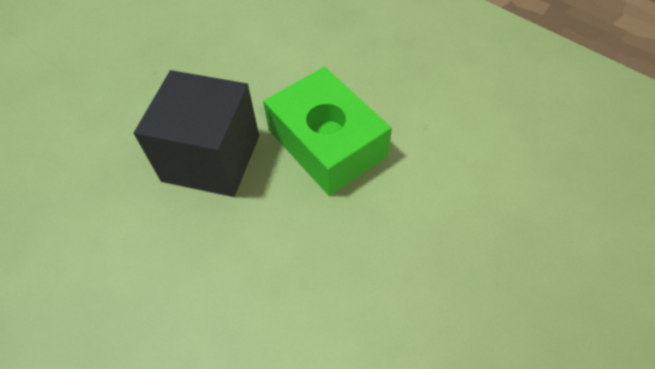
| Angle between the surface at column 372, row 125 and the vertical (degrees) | 90 |
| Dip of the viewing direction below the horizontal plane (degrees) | 57 |
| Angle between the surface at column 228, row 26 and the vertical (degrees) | 90 |
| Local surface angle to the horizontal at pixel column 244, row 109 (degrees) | 90 |
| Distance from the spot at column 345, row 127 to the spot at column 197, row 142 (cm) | 7.8 |
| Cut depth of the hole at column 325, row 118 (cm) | 1.5 |
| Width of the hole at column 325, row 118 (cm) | 2.2 |
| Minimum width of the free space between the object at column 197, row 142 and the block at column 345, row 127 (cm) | 0.7 |
